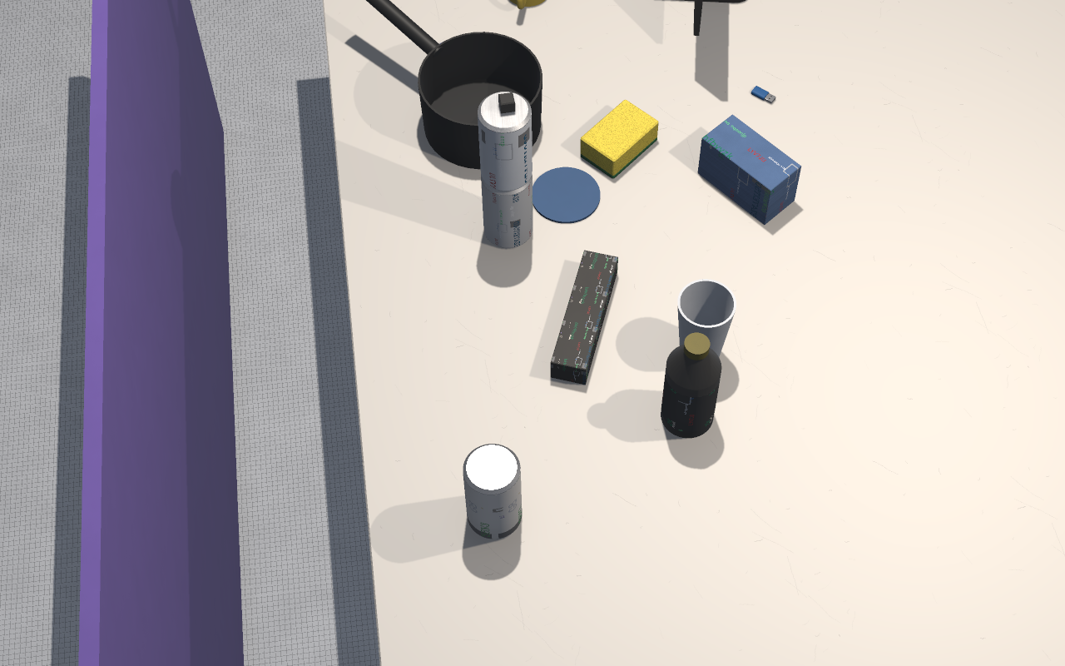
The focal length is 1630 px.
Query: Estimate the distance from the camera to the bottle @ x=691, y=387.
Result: roughly 6 ft
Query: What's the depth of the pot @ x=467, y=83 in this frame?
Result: roughly 8 ft
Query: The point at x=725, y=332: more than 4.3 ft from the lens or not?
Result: yes
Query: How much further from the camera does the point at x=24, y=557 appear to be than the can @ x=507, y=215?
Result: roughly 2 ft
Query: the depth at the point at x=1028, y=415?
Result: roughly 7 ft
